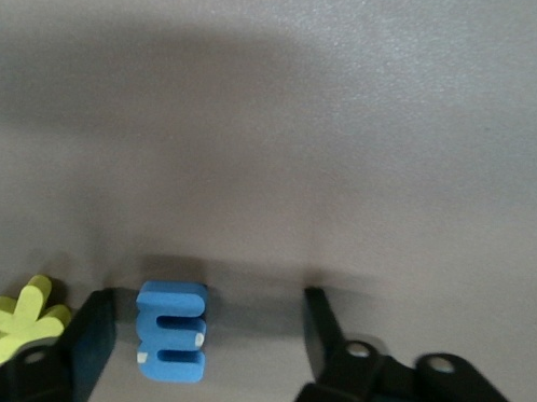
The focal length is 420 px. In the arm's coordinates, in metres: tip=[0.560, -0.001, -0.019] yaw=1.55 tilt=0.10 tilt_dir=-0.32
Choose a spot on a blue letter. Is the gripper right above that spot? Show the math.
Blue letter: at (171, 329)
Where the gripper would land: (207, 305)
Error right in the image: about -0.011 m
Error up in the image: about 0.001 m
Image right, in the arm's axes = (cos(yaw), sin(yaw)) = (cos(1.55), sin(1.55)) = (0.021, 1.000)
Image up, in the arm's axes = (-sin(yaw), cos(yaw)) = (-1.000, 0.021)
Move = error right * image right + error up * image up = -0.011 * (0.021, 1.000) + 0.001 * (-1.000, 0.021) = (-0.001, -0.011) m
New position = tip + move = (0.560, -0.001) + (-0.001, -0.011) = (0.559, -0.012) m
Length of the move = sqrt((-0.001)^2 + (-0.011)^2) = 0.011 m
Lined up (within 0.02 m)? 0.011 < 0.02, so yes
